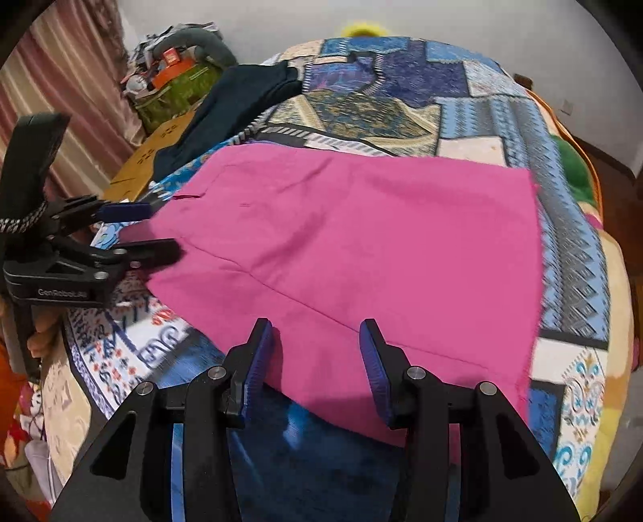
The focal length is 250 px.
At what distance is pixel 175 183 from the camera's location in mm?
263

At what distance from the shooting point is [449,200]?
0.163 metres

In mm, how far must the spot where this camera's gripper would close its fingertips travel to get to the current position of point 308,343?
14

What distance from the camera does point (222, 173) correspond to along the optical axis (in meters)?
0.230

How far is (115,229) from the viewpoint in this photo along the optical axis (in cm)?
22.3

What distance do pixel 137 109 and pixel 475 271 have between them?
209.4cm

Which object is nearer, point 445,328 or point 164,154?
point 445,328

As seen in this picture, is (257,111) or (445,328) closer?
(445,328)

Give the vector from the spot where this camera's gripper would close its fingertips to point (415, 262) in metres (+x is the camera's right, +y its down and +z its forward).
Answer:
(0.059, -0.039, 0.010)

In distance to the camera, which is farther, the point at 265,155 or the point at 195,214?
the point at 265,155

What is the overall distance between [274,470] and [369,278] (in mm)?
110

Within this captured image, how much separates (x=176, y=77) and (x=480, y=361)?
1.726 meters

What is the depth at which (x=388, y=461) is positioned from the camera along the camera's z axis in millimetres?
78

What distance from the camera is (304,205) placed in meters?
0.183

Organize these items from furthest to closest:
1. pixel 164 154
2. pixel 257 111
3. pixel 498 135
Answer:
pixel 164 154
pixel 257 111
pixel 498 135

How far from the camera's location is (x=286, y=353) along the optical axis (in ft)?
0.367

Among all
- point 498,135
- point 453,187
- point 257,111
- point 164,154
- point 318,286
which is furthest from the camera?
point 164,154

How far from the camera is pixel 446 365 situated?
0.099 m

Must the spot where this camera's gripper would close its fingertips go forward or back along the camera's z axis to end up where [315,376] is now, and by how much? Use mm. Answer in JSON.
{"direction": "back", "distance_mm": 26}

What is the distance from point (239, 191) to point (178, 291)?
0.368 feet

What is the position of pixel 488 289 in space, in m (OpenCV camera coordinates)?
(0.101, 0.013, 0.118)

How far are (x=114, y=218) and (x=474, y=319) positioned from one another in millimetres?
282

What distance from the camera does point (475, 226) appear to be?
5.74 inches

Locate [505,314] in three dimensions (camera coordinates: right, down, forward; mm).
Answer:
(107, 27, 107)

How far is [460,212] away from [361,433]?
0.156 m

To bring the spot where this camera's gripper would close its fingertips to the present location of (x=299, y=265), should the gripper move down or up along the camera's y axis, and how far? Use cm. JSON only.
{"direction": "up", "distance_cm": 3.7}

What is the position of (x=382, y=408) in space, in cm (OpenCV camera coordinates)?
(2.3, 4.8, 7.1)
